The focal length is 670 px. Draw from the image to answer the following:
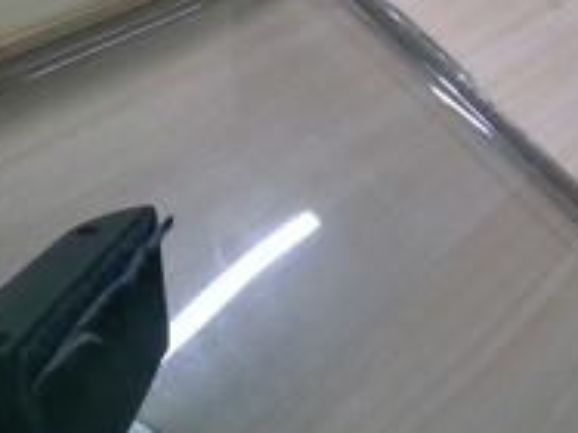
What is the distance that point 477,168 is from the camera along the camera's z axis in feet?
0.633

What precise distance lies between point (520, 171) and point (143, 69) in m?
0.112

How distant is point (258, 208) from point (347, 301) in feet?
0.107

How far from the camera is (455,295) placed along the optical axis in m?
0.170

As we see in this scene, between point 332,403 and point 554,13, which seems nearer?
point 332,403

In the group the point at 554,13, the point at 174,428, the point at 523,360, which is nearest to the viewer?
the point at 174,428

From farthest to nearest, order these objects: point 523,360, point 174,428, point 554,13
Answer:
1. point 554,13
2. point 523,360
3. point 174,428

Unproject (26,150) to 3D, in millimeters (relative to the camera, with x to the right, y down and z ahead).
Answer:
(-62, -16, 167)

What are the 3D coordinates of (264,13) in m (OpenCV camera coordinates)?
(-0.007, -0.062, 0.206)

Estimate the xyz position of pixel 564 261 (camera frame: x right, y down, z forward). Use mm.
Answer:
(78, 13, 183)

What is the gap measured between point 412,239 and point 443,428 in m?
0.049

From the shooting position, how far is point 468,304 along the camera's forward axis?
170 millimetres

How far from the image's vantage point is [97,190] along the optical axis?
0.166m

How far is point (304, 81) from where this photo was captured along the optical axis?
0.643 feet

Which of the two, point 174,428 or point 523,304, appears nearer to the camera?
point 174,428

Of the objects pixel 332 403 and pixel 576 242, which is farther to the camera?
pixel 576 242

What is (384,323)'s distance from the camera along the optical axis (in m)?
0.163

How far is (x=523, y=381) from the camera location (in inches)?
6.37

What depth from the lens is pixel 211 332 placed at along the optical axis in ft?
0.505

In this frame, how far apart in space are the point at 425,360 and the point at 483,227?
0.146 ft

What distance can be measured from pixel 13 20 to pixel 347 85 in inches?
3.55

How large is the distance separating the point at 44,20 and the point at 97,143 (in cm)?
3.9

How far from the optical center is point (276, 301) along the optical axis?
161 mm
